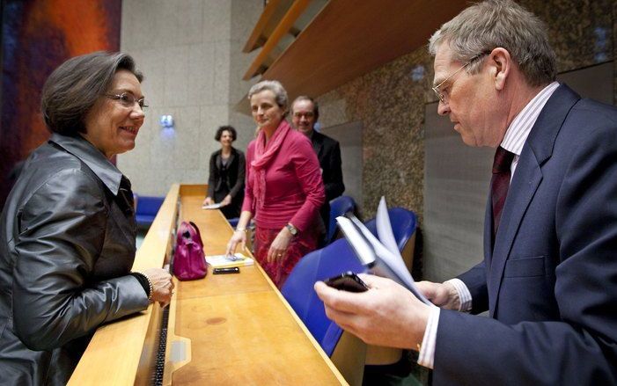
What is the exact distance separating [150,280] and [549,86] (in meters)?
1.28

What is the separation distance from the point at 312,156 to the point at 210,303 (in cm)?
114

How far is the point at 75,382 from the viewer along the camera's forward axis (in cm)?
72

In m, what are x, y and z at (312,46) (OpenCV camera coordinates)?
(0.03, -1.06, 2.69)

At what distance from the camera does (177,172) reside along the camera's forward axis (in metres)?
8.83

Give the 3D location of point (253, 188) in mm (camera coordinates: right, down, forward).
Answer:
(-402, -32, 2701)

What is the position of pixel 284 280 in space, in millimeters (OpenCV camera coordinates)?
(-155, 569, 2432)

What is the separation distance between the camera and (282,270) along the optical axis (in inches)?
94.5

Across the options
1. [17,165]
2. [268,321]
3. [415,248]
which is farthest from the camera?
[17,165]

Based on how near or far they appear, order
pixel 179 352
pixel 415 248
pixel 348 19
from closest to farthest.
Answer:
pixel 179 352 < pixel 348 19 < pixel 415 248

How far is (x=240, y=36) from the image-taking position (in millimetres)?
8516

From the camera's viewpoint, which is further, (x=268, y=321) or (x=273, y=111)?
(x=273, y=111)

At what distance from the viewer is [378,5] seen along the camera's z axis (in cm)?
186

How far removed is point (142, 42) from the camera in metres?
8.92

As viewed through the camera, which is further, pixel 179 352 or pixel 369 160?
pixel 369 160

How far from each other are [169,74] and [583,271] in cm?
948

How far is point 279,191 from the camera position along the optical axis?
2.41m

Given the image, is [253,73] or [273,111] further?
[253,73]

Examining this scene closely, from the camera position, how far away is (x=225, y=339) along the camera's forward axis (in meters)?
1.23

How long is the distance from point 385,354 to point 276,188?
4.14 feet

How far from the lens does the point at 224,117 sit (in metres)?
8.61

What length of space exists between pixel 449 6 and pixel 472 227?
1.22 meters

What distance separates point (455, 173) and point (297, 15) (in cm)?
177
